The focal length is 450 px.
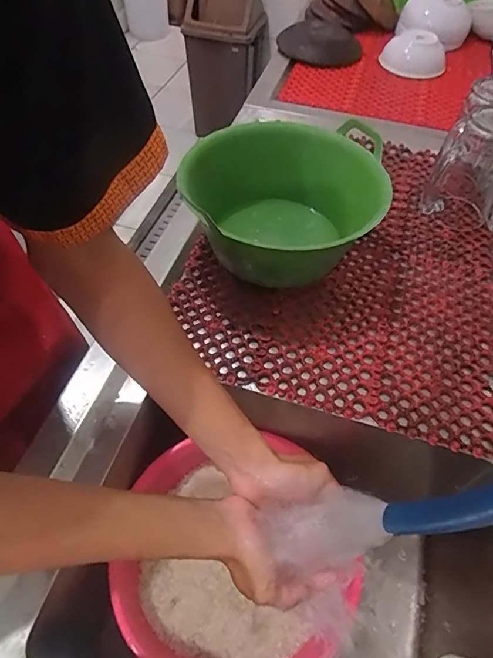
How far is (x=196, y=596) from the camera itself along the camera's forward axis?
52.8cm

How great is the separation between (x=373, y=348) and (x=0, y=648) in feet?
1.54

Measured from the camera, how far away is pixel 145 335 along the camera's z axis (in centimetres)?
38.5

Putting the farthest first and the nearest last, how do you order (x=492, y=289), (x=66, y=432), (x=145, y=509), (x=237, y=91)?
(x=237, y=91) > (x=492, y=289) > (x=66, y=432) > (x=145, y=509)

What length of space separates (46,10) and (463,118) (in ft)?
2.00

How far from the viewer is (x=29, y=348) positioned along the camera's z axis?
47.1cm

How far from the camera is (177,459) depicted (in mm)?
582

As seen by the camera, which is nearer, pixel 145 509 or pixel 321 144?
pixel 145 509

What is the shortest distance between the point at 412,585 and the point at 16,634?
488 mm

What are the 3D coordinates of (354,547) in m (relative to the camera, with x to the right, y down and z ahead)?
(0.081, 0.165, 0.338)

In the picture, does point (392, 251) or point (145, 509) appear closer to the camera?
point (145, 509)

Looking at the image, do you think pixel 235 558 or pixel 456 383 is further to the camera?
pixel 456 383

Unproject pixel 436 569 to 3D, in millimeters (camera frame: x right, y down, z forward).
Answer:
(266, 336, 627)

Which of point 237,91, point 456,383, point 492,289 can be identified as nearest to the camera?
point 456,383

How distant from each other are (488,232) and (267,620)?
616mm

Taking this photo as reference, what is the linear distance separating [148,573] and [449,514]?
426mm

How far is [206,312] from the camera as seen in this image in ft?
1.92

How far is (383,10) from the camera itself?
1131 millimetres

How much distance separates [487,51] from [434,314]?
909mm

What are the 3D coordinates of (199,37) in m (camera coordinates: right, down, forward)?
(-0.198, -1.239, 1.902)

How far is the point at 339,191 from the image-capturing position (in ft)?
2.13

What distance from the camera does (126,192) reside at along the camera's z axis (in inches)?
13.78

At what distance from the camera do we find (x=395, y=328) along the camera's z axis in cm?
57.5
